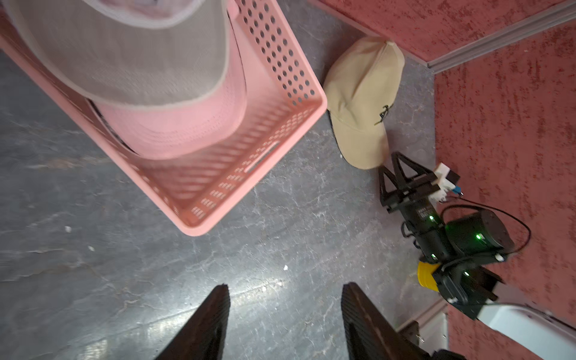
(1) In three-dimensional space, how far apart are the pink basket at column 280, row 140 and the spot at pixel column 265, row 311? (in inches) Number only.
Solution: 10.4
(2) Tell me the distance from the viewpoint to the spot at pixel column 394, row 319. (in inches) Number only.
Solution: 21.1
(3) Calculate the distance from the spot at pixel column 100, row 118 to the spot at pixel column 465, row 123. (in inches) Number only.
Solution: 34.7
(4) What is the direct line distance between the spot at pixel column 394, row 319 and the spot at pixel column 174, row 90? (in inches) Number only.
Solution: 26.9
